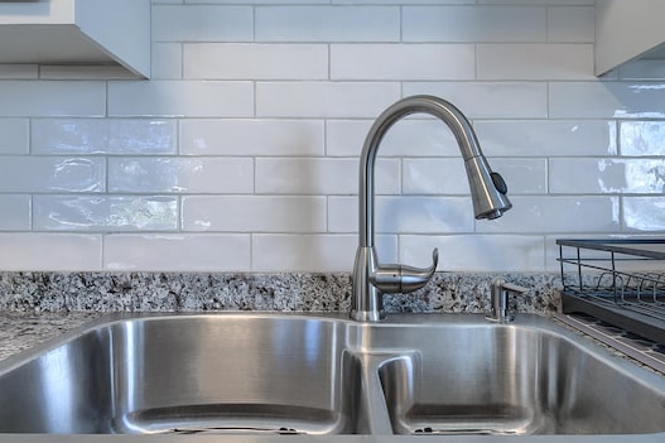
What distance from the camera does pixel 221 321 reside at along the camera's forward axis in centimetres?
89

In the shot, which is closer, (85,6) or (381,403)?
(381,403)

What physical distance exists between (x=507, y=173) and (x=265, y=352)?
61 centimetres

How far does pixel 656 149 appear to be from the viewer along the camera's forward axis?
3.29ft

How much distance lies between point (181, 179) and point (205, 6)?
0.37 m

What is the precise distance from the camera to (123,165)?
3.15 feet

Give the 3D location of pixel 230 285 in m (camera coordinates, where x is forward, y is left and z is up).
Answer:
(0.95, 0.21, -0.13)

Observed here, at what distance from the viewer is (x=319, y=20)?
0.97 meters

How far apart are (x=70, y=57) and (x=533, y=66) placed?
3.11 feet

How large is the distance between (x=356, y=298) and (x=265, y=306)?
0.66ft

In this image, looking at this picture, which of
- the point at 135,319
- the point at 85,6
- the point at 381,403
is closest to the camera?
the point at 381,403

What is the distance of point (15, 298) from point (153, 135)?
0.43m

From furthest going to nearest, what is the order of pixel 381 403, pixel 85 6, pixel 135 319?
pixel 135 319 → pixel 85 6 → pixel 381 403

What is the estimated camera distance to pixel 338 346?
862 millimetres

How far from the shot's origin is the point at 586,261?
3.23 ft

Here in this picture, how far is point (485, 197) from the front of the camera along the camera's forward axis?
72 cm

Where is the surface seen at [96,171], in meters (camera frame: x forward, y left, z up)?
(0.96, 0.50, 0.11)

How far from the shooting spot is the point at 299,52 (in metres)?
0.97

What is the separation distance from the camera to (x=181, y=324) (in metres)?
0.88

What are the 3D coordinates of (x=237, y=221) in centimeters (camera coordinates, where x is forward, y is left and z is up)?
(97, 20, 0)

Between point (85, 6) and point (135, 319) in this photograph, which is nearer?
point (85, 6)

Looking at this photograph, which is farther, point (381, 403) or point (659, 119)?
point (659, 119)

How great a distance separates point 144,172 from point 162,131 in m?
0.09
